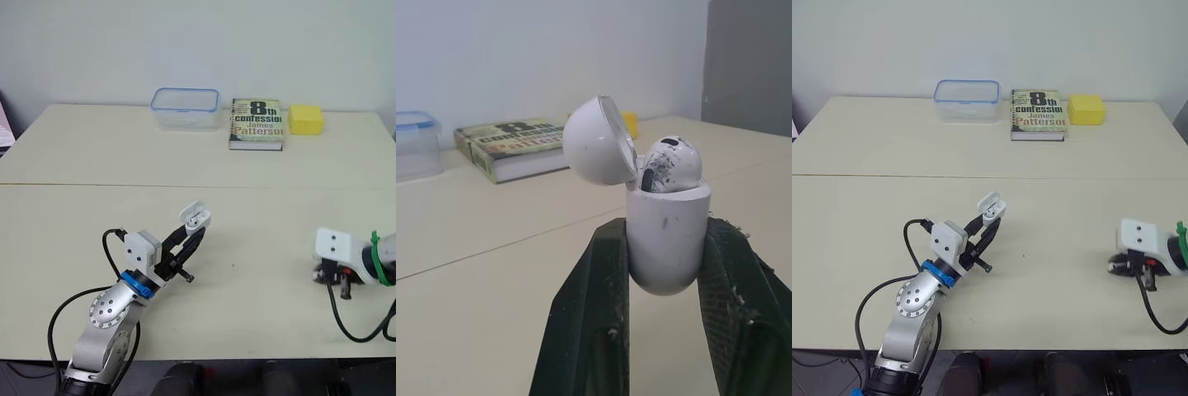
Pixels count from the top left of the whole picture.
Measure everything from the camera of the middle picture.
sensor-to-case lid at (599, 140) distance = 7.1 centimeters.
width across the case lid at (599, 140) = 1.6 centimeters.
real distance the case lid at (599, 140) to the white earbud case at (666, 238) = 2.7 centimeters.
